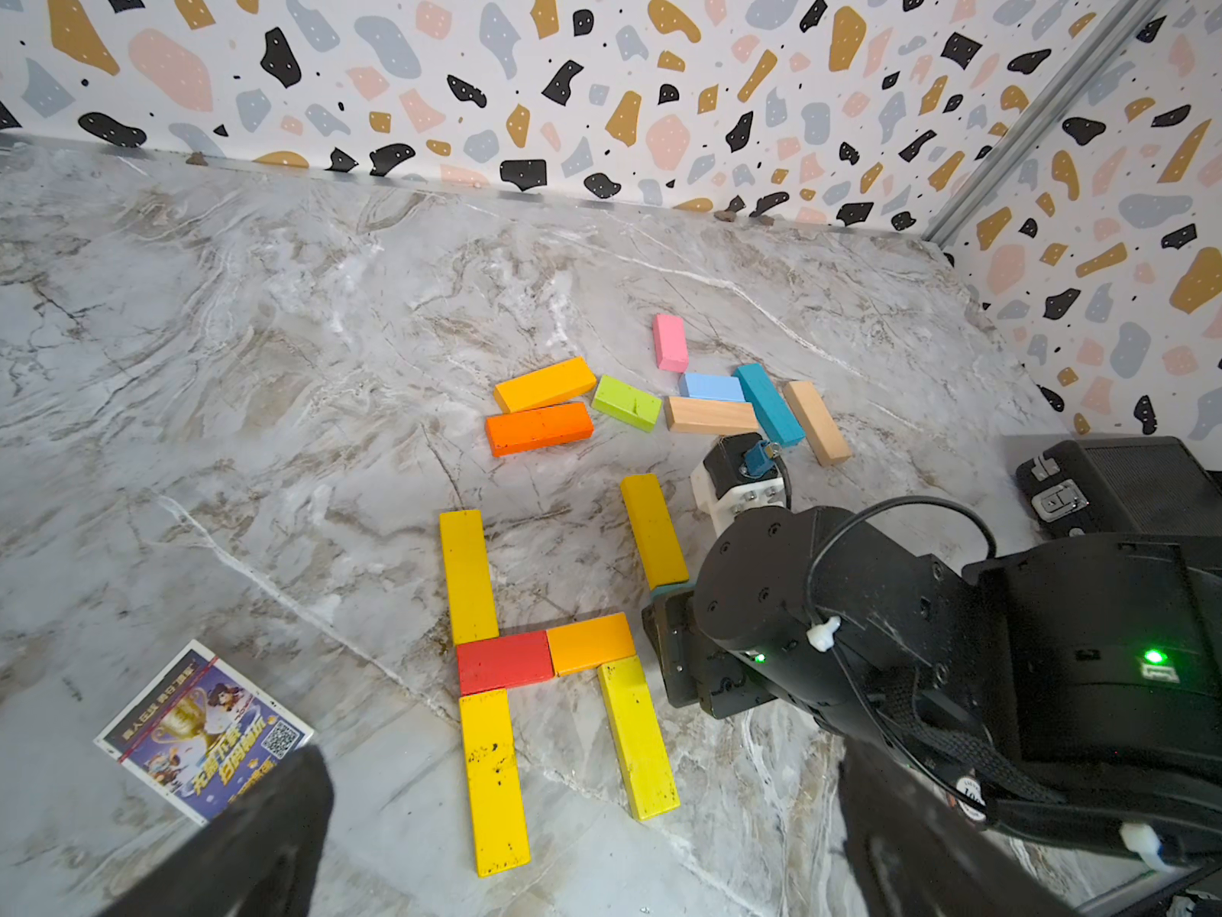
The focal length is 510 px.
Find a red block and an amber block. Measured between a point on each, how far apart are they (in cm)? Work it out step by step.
Red block: at (505, 660), depth ≈ 33.5 cm
Amber block: at (591, 643), depth ≈ 35.4 cm
Difference across the image ≈ 5.7 cm
Depth difference = 35.4 − 33.5 = 1.9 cm
Straight-line distance = √(difference across the image² + depth difference²) = √(5.7² + 1.9²) = 6.0 cm
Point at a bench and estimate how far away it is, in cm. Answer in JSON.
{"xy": [215, 381], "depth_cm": 39.3}
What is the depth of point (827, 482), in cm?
49.4
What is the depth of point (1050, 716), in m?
0.164
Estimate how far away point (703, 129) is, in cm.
60.1
